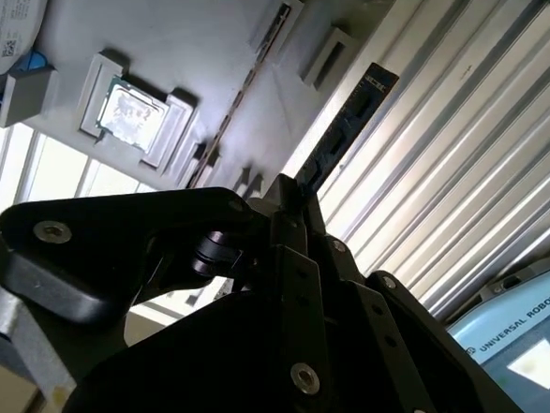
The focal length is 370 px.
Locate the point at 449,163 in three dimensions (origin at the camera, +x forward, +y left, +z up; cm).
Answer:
(27.0, -12.8, 3.2)

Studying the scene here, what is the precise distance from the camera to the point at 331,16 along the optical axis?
21.9 centimetres

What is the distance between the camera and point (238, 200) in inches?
4.58

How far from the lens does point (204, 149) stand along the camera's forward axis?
0.838 ft

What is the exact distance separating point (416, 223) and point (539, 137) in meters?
0.104

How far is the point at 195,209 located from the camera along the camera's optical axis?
10.0 centimetres

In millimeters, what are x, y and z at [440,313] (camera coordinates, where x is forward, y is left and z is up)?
(339, -154, -99)

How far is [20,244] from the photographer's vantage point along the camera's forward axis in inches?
2.63

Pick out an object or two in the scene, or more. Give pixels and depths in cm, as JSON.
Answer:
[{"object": "ram", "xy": [350, 127], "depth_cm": 12.8}]

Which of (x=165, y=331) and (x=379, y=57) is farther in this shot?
(x=379, y=57)

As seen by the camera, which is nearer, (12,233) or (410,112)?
(12,233)

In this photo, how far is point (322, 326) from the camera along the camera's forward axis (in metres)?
0.076

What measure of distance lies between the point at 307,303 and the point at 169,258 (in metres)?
0.039

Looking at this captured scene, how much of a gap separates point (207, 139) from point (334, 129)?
0.137m

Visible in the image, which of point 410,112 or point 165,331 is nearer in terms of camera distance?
point 165,331

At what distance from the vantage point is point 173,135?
245 millimetres

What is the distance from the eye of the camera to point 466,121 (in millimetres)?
255
